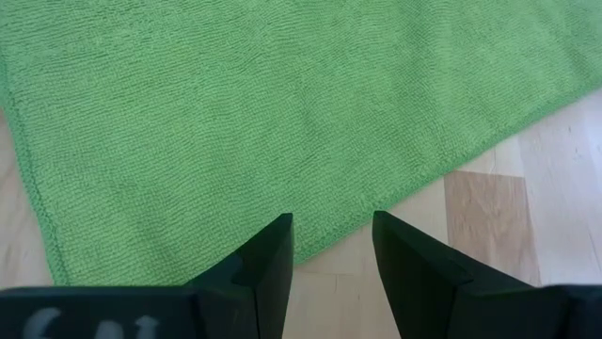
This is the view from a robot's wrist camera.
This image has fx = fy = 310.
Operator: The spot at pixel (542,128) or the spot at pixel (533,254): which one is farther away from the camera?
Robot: spot at pixel (542,128)
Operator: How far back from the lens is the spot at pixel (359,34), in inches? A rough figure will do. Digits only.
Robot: 7
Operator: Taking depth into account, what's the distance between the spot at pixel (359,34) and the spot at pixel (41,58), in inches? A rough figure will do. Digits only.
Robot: 7
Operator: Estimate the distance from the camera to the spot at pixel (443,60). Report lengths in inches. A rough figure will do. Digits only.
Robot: 7
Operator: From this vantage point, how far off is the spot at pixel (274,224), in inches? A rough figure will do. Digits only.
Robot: 4
